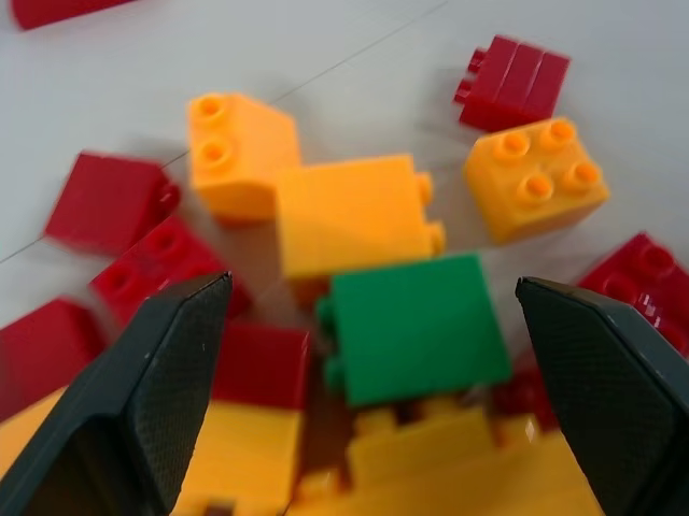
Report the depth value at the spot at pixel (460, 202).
13.6 cm
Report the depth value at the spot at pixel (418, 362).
9.5 cm
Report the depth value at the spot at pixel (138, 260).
11.1 cm
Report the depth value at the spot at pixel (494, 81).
14.3 cm
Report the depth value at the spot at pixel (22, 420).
8.8 cm
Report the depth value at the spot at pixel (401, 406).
9.7 cm
